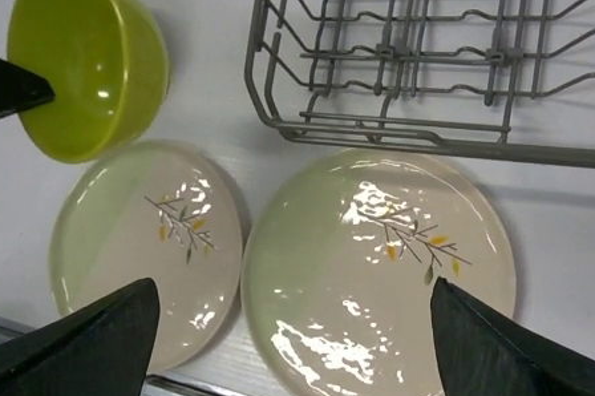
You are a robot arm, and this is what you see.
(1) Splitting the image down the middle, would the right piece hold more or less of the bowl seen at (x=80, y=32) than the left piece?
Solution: less
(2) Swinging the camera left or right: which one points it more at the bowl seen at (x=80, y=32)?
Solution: left
